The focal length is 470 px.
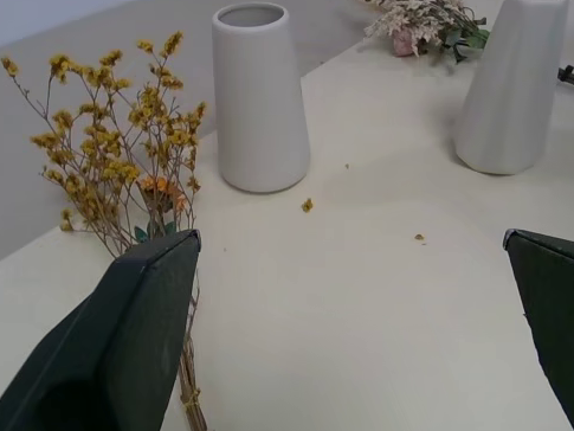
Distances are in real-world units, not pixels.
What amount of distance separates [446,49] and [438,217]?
0.291 m

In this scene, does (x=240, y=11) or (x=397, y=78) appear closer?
(x=240, y=11)

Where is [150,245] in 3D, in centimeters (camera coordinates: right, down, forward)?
(-2.6, 0.6, 9.2)

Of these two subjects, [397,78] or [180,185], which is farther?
[397,78]

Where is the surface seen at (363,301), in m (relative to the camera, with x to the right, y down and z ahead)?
(0.051, 0.057, 0.307)

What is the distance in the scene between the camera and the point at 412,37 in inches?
21.54

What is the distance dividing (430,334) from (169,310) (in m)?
0.236

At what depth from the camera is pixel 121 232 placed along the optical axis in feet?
1.149

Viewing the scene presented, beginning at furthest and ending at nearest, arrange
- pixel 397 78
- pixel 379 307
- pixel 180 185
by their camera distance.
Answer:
pixel 397 78 > pixel 180 185 > pixel 379 307

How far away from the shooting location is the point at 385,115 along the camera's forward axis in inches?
18.04

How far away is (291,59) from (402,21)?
10.24 inches

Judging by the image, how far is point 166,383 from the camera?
8.2cm

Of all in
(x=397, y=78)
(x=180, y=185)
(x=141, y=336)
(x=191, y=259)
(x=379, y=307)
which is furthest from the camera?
(x=397, y=78)

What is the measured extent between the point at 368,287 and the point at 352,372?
0.063 meters

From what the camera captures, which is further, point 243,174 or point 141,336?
point 243,174

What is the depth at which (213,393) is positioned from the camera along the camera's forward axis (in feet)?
0.874

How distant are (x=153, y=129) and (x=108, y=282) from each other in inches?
12.28

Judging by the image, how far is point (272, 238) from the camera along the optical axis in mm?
351

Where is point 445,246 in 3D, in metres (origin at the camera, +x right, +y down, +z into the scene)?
(0.115, 0.023, 0.335)

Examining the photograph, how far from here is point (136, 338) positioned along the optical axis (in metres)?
0.070

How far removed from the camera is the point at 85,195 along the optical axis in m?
0.342

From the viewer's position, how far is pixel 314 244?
0.345 meters

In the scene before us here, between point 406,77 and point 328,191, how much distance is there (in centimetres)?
20.7
